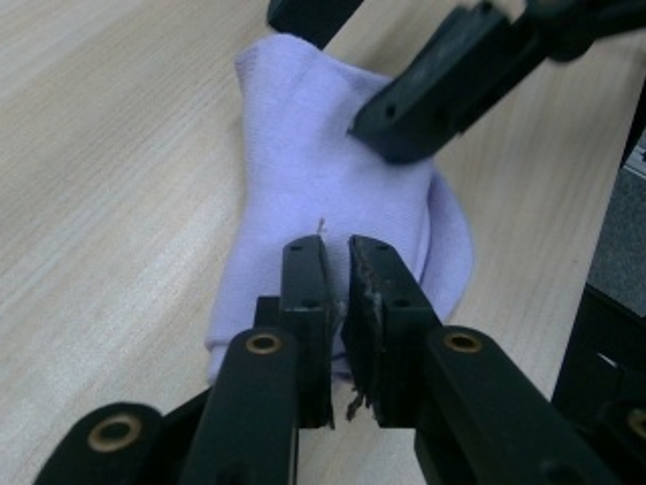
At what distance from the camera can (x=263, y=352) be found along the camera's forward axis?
6.5 cm

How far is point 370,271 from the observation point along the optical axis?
85mm

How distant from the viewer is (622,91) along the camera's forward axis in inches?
8.30

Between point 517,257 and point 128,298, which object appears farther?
point 517,257

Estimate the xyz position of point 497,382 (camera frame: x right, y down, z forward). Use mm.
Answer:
(23, 19, 59)

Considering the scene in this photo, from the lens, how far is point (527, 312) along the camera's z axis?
14.5 centimetres

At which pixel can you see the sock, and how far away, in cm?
(328,182), 12.7 cm

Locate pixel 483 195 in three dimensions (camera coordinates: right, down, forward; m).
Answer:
(0.058, -0.017, 0.163)

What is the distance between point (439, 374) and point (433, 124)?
2.73 inches

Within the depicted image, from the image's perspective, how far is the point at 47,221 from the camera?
12.0cm

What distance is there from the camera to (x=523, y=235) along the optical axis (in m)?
0.159

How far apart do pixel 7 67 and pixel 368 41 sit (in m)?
0.135

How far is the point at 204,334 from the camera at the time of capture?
11.6 cm

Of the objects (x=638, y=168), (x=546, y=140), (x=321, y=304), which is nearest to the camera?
(x=321, y=304)

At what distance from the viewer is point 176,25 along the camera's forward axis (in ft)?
0.539

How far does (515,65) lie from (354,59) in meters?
0.083

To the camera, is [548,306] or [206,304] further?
[548,306]
